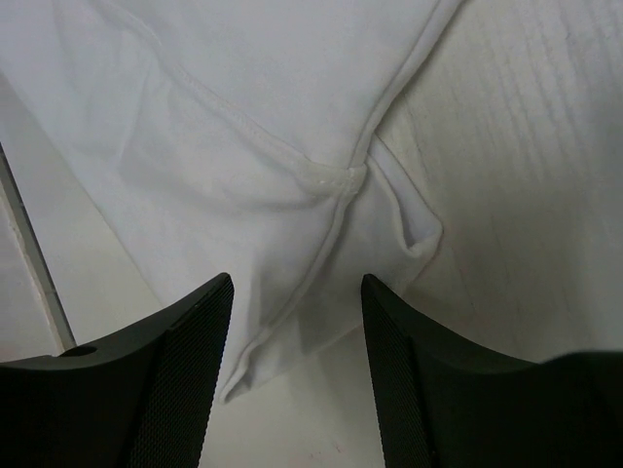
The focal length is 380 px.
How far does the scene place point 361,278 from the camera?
0.15 metres

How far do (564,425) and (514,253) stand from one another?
9.0 cm

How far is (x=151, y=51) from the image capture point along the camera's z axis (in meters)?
0.18

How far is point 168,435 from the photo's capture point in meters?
0.09

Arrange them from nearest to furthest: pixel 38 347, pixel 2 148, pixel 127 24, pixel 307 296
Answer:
1. pixel 307 296
2. pixel 127 24
3. pixel 2 148
4. pixel 38 347

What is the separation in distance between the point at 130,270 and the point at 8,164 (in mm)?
227

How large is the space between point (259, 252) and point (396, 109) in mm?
83

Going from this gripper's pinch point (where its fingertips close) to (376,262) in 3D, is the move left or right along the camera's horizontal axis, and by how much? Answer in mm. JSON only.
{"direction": "right", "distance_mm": 30}

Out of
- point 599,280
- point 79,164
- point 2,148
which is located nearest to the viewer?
point 599,280

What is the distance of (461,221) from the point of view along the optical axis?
12.4 cm

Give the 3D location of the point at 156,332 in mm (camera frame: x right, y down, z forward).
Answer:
(-36, 21, 88)

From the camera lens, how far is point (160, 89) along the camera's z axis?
7.31 inches

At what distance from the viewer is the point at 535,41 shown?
0.332 ft

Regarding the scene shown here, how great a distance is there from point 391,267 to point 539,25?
3.31 inches

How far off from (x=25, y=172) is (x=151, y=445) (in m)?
0.36

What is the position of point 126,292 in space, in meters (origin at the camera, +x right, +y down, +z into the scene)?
(-0.136, 0.039, 0.278)

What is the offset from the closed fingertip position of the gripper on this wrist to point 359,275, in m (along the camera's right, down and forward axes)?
(0.025, -0.003, 0.000)

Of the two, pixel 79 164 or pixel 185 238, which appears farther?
pixel 79 164

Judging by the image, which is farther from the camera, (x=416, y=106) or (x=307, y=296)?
(x=307, y=296)

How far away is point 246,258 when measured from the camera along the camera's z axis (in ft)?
0.58

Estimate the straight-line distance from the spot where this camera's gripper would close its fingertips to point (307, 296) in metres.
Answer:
0.02

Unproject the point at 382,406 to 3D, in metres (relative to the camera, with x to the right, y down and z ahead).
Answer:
(0.020, 0.048, 0.110)

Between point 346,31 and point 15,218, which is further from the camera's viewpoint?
point 15,218

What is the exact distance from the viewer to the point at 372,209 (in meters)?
0.14

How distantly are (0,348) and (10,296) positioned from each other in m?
0.16

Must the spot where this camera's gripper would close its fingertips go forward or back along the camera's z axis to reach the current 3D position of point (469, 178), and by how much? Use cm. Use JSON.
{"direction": "back", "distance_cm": 3.1}

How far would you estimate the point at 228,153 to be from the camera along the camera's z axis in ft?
0.54
